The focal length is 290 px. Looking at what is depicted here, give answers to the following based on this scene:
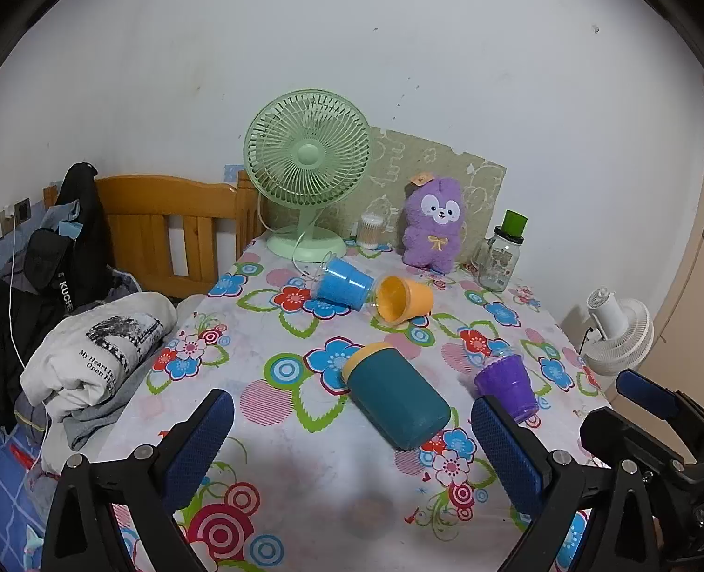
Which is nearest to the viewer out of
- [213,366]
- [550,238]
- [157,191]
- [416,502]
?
[416,502]

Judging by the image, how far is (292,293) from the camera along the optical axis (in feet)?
1.496

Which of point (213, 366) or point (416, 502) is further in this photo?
point (213, 366)

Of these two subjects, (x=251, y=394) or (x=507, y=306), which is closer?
(x=251, y=394)

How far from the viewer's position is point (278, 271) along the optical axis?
1.678 feet

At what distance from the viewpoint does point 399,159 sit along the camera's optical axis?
624mm

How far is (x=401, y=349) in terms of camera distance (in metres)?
0.380

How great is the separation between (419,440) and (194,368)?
25.6cm

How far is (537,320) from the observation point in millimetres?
538

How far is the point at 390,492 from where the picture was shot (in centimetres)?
20.3

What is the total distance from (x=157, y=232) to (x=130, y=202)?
13.6 cm

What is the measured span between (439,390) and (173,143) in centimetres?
82.2

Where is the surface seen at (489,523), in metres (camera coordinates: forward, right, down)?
(0.173, 0.130, 0.217)

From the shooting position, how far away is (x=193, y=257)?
0.716m

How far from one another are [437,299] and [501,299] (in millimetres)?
183

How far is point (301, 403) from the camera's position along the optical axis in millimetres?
277

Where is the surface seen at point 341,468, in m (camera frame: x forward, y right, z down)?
(0.219, -0.010, 0.163)
